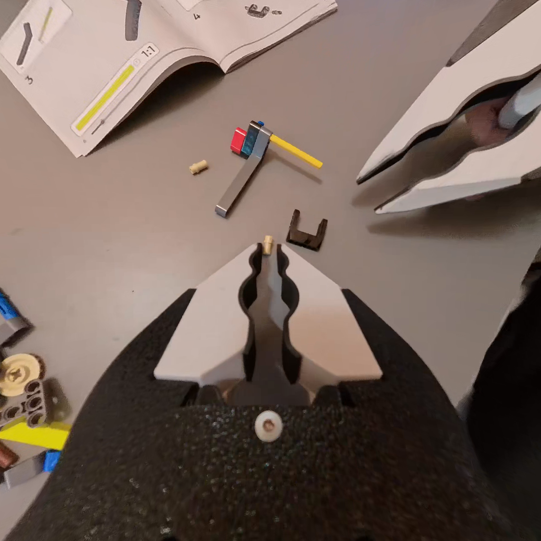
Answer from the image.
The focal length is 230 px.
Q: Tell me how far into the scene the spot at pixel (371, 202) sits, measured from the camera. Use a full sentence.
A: The image puts the spot at pixel (371, 202) at a depth of 17.4 cm.
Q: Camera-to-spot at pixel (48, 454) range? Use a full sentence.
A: The image puts the spot at pixel (48, 454) at a depth of 11.1 cm.
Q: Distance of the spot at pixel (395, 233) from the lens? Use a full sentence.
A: The spot at pixel (395, 233) lies at roughly 17.0 cm from the camera.
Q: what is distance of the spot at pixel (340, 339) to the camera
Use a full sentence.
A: In this image, the depth of the spot at pixel (340, 339) is roughly 7.5 cm.
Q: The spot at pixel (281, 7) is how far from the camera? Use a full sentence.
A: The image puts the spot at pixel (281, 7) at a depth of 20.2 cm.
